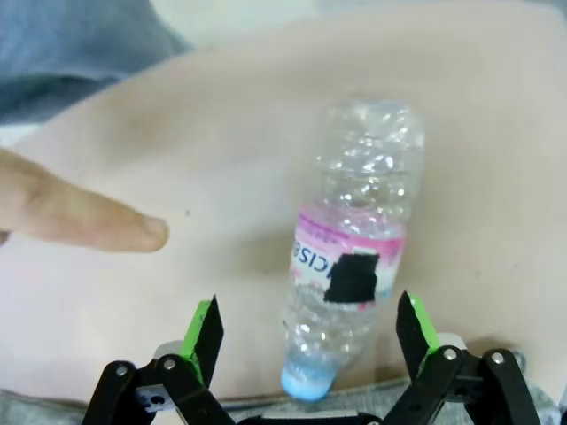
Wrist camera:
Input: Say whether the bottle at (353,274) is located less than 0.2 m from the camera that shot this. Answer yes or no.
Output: yes
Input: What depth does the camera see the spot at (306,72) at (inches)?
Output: Roughly 6.7 in from the viewpoint.
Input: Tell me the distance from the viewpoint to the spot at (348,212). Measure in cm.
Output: Roughly 13.8 cm.
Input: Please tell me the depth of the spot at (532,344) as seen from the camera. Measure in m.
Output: Looks like 0.196 m.
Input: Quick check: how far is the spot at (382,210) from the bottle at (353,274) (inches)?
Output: That's roughly 1.2 in.
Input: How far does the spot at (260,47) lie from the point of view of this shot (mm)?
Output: It's 169 mm away.
